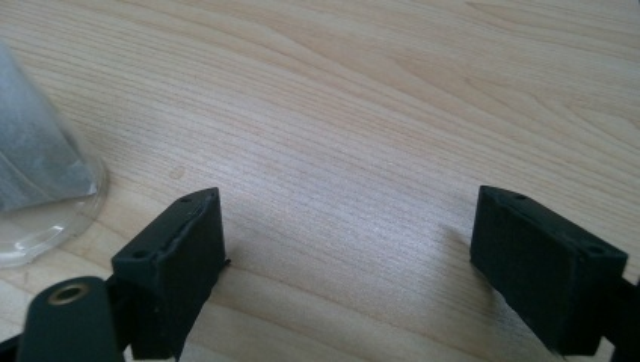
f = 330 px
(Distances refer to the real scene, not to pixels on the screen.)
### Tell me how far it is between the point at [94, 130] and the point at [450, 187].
about 13.5 centimetres

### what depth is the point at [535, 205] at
about 7.3 centimetres

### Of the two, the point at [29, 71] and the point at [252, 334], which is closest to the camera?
the point at [252, 334]

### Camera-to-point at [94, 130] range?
about 12.6 centimetres

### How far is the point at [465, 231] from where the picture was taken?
about 10.6 centimetres

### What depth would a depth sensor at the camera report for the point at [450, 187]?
about 11.3 centimetres

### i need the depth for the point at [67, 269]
about 10.0 centimetres

